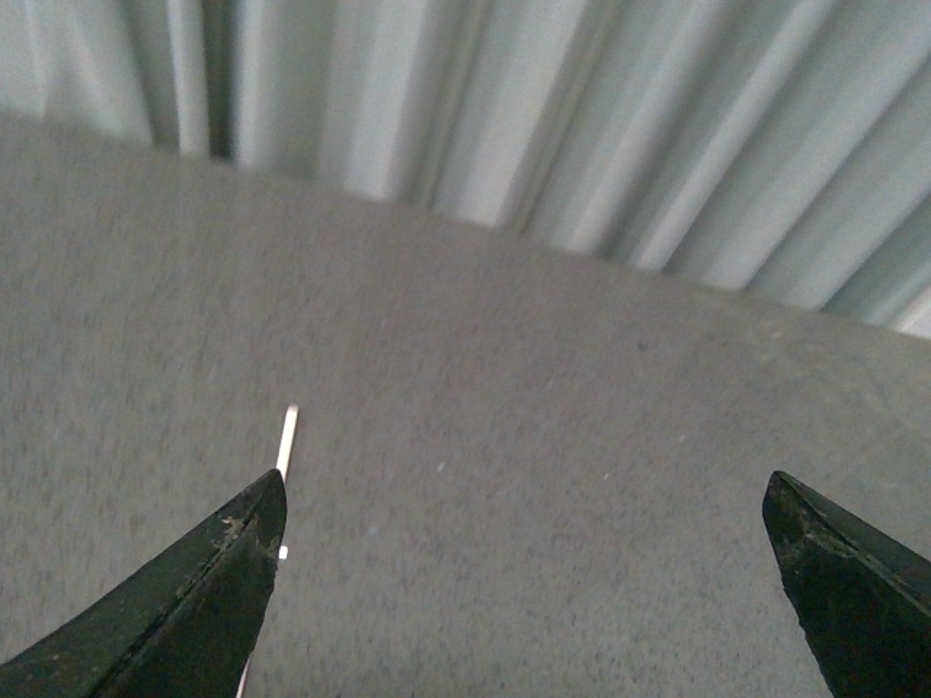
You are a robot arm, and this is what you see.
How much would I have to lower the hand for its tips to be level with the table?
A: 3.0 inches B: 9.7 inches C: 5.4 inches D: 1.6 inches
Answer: B
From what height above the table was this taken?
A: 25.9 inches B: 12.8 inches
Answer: B
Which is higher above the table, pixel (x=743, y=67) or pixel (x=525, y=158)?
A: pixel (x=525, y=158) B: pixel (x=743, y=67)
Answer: B
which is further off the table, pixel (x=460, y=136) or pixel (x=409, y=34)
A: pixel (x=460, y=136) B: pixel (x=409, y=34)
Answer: B
